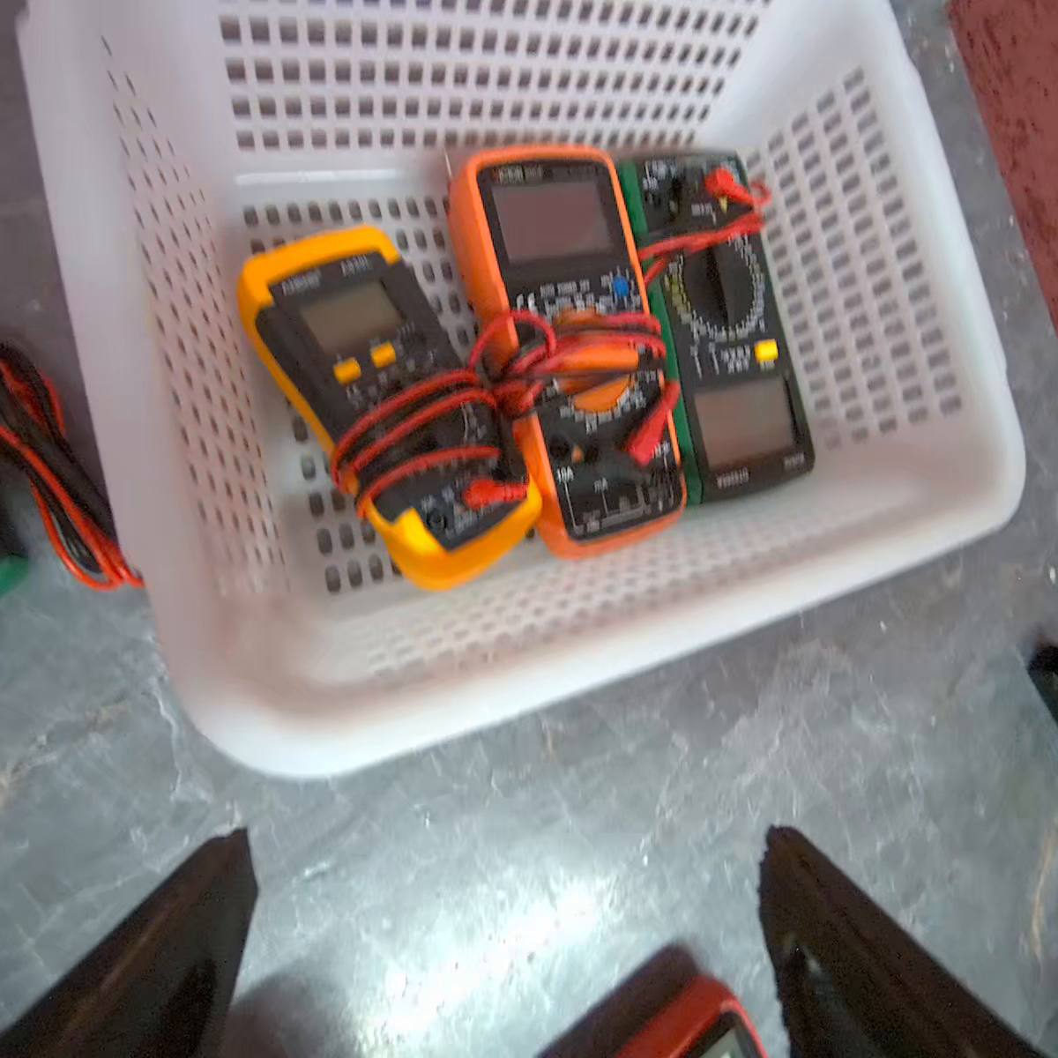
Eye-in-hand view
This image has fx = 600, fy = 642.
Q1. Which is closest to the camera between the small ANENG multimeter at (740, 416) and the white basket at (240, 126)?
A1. I'd say the white basket.

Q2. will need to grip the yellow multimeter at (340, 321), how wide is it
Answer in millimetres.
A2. Roughly 66 mm.

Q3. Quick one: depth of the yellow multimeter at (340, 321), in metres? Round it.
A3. I'd estimate 0.24 m.

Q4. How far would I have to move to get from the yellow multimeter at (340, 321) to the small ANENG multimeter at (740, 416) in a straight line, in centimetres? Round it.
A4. Close to 20 cm.

